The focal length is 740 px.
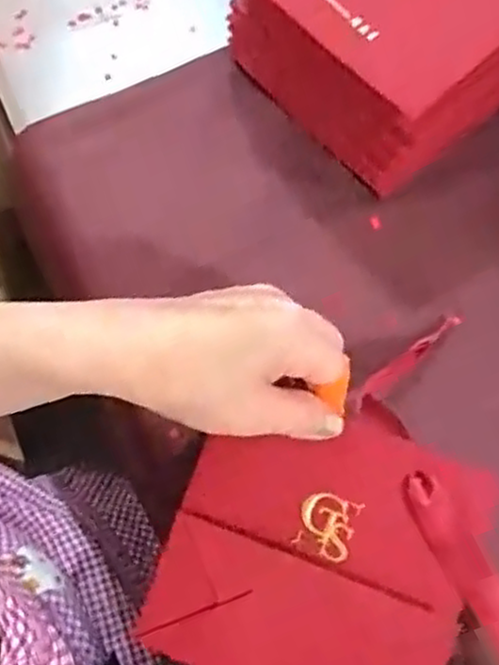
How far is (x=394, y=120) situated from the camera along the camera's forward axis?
424 mm

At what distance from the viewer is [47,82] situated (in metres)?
0.50

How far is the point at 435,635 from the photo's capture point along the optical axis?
33.8 centimetres

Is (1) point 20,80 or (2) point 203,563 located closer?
(2) point 203,563

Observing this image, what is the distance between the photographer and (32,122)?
0.49 metres

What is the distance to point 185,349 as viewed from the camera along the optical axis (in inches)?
12.14

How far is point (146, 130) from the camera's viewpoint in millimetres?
484

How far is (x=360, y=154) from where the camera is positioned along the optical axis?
453 mm

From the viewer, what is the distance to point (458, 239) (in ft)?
1.51

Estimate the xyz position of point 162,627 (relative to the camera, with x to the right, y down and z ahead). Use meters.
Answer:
(-0.043, 0.147, 0.353)

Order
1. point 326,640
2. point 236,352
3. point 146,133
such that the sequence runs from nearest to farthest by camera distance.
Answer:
1. point 236,352
2. point 326,640
3. point 146,133

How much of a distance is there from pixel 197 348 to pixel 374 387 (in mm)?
125

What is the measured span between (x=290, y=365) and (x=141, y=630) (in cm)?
15.5

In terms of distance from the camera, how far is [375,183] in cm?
46.1

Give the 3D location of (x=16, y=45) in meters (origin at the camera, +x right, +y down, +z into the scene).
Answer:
(-0.159, -0.192, 0.512)

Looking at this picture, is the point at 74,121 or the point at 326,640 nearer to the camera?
the point at 326,640

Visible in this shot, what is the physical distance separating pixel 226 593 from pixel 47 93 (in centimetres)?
33.8

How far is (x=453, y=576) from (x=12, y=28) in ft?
1.46

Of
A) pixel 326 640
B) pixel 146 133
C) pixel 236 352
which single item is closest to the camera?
pixel 236 352

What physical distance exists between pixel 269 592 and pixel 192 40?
1.201ft

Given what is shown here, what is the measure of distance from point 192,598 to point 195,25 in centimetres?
38.1

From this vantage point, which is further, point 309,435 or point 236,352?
point 309,435

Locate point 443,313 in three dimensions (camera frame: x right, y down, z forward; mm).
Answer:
(110, -9, 442)
